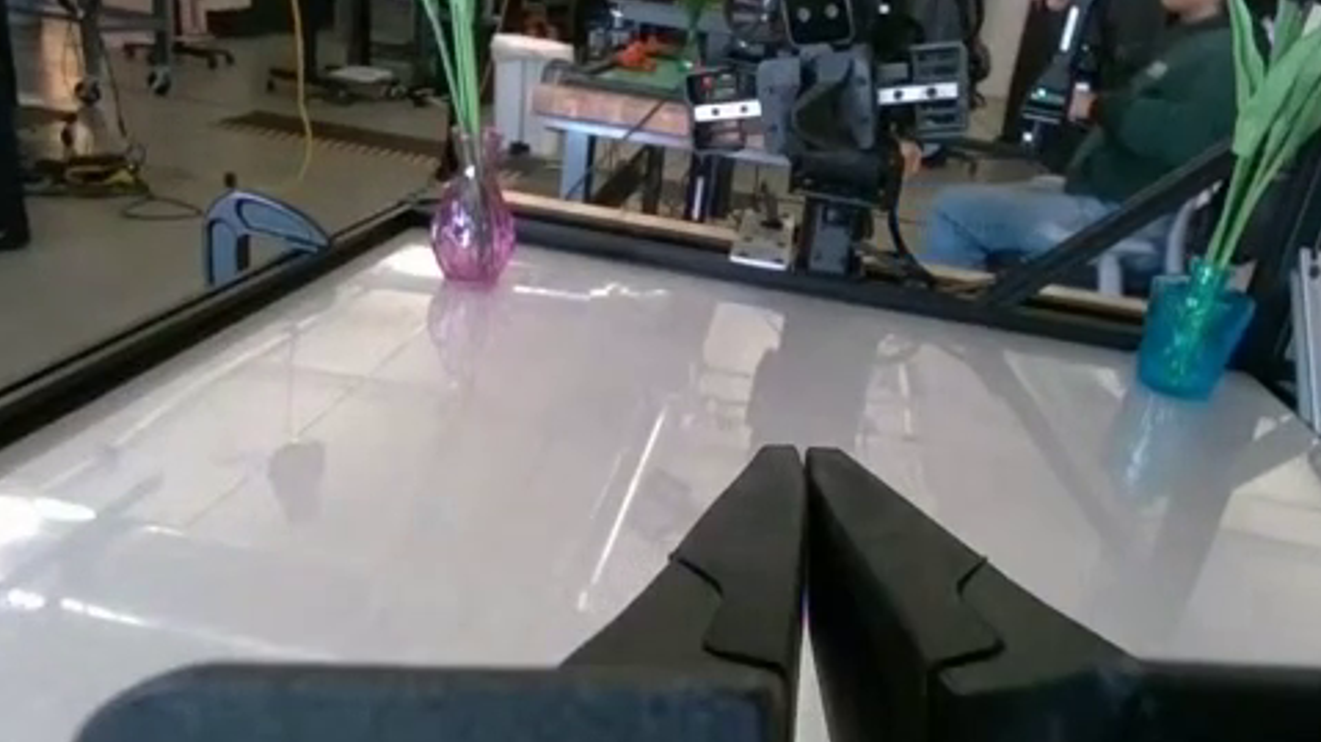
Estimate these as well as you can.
What's the depth of the vase @ (1198, 313) in this frame? [metres] Number only. -> 0.636
What is the longest measurement of the vase @ (1198, 313)? [metres] Number only. -> 0.097
